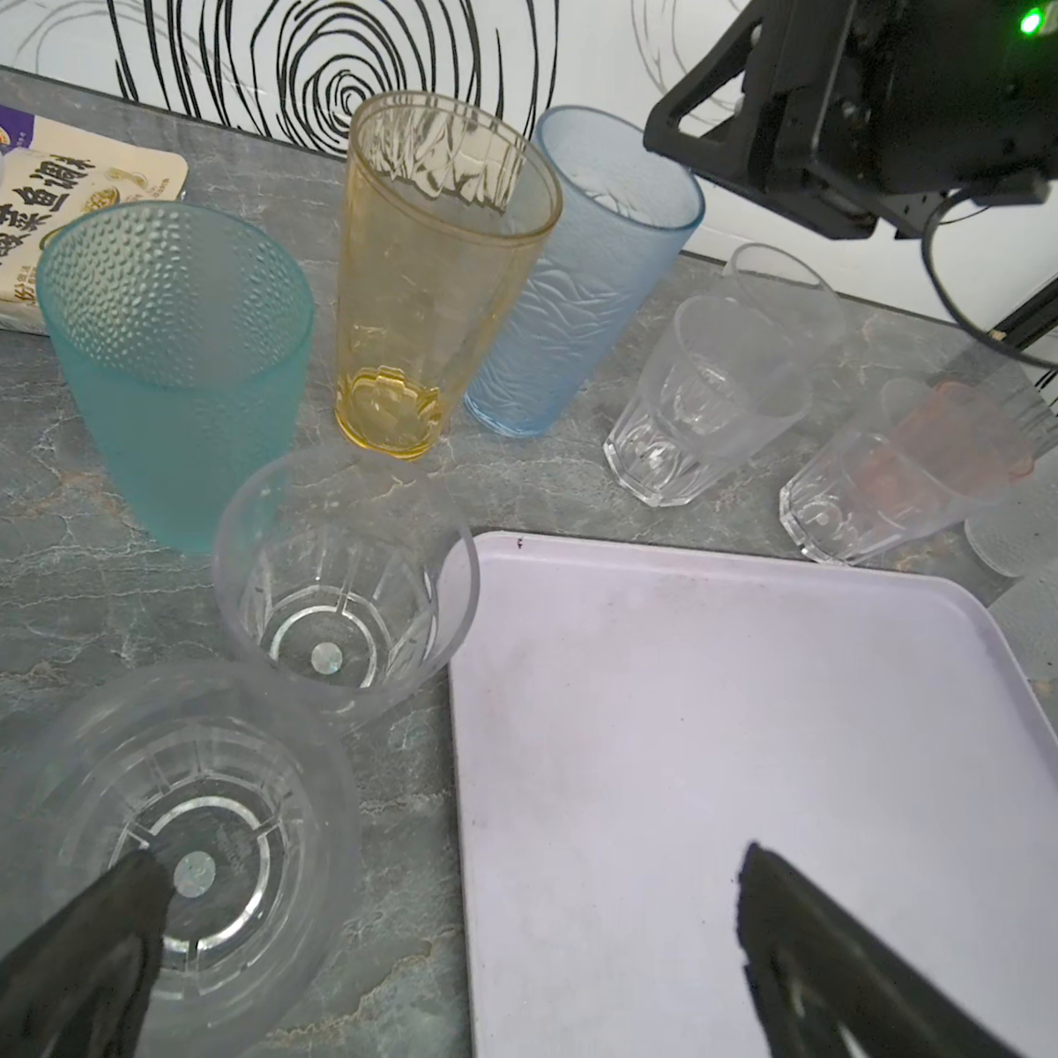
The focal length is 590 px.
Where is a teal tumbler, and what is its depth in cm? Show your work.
Pixel: (180, 406)
Opposite edges: (82, 415), (312, 304)
Apparent size = sqrt((312 - 82)^2 + (415 - 304)^2) = 255 px
True size: about 8.0 cm
Distance = focal length * true size / apparent size = 590 * 8.0 / 255 = 18.5 cm
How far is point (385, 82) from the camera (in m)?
0.448
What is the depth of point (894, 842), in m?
0.302
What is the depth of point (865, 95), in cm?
19.1
